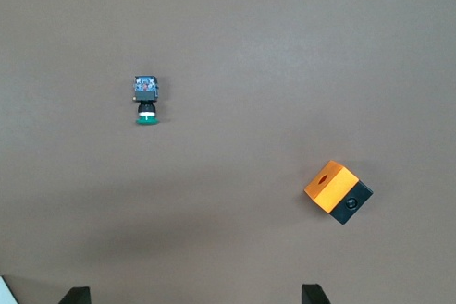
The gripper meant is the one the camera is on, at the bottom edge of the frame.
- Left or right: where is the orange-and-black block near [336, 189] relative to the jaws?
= right
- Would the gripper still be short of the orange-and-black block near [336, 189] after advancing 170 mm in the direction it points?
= Yes
